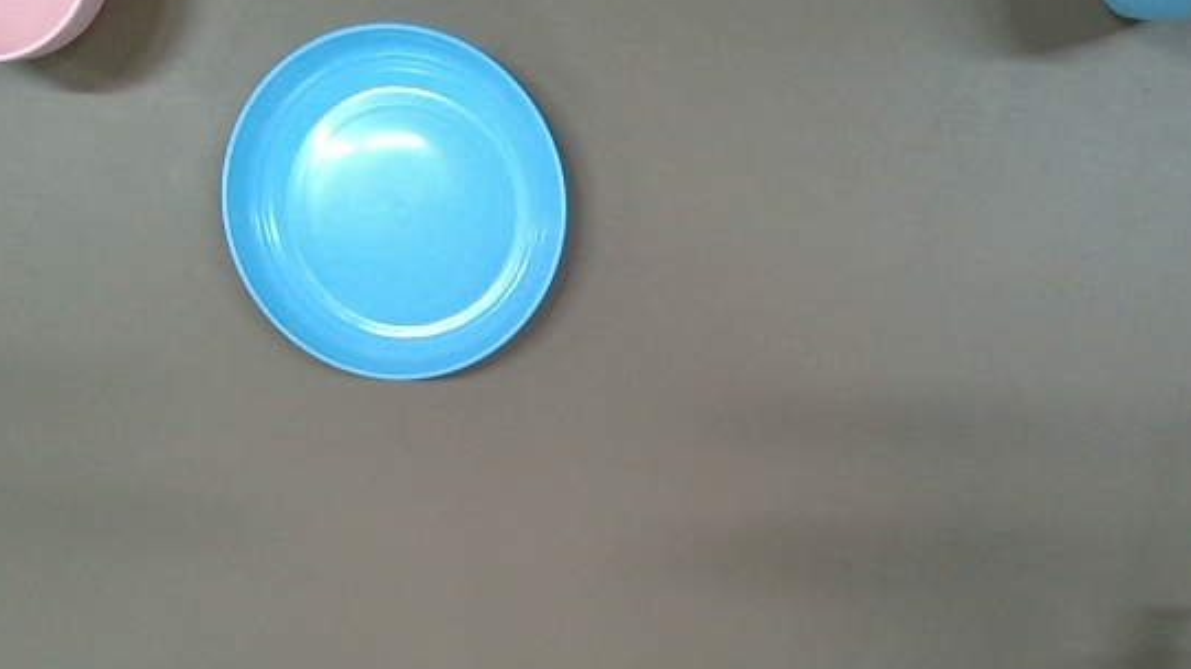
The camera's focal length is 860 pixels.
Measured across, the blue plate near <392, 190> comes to 19.8 centimeters.
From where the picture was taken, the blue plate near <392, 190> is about 50.5 centimeters away.
